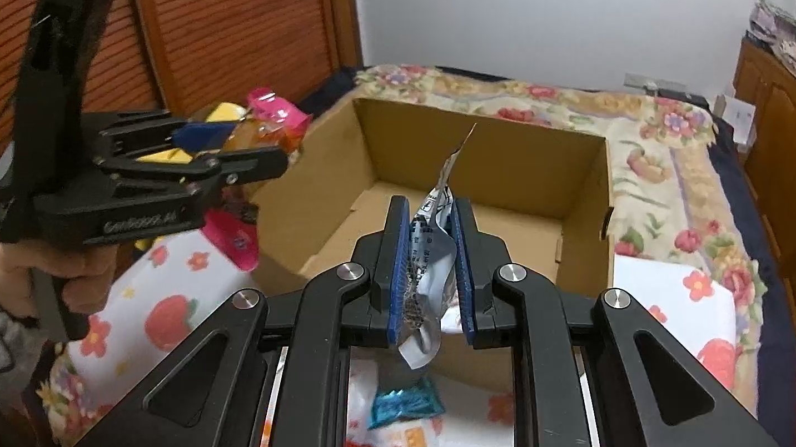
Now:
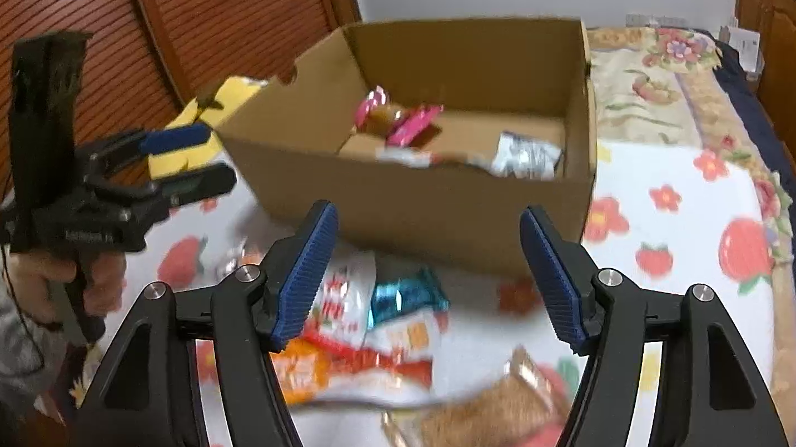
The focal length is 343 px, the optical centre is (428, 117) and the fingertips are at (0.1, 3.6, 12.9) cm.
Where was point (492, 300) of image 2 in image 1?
[483, 409]
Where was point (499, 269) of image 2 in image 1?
[491, 384]
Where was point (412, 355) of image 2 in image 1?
out of view
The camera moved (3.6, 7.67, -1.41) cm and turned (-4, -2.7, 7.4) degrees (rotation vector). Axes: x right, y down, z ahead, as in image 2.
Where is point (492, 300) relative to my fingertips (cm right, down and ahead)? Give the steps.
Match in image 1: (483, 409)
Lens distortion: too large to triangulate
Estimated depth ≈ 22.5 cm
Right of the camera ≈ 4.7 cm
Down from the camera ≈ 13.6 cm
Offset = (right, down, depth) - fingertips = (4.7, 13.6, 22.5) - (0.1, 3.6, 12.9) = (4.6, 10.0, 9.6) cm
Between the fingers? no
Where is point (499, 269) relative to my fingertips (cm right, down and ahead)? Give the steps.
Match in image 1: (491, 384)
Lens distortion: too large to triangulate
Estimated depth ≈ 23.0 cm
Right of the camera ≈ 5.2 cm
Down from the camera ≈ 11.2 cm
Offset = (right, down, depth) - fingertips = (5.2, 11.2, 23.0) - (0.1, 3.6, 12.9) = (5.1, 7.6, 10.1) cm
Between the fingers? no
